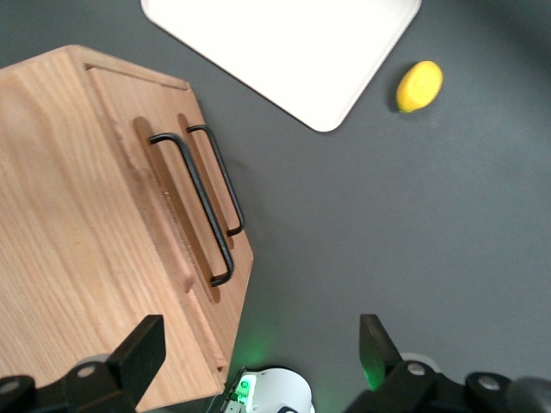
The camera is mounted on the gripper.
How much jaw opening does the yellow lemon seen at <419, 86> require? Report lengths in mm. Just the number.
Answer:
59
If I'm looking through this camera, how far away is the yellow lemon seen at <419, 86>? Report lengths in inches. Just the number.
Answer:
20.4
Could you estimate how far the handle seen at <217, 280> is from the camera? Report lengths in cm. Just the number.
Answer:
36.3
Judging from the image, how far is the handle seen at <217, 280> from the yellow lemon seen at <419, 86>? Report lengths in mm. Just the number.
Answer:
425
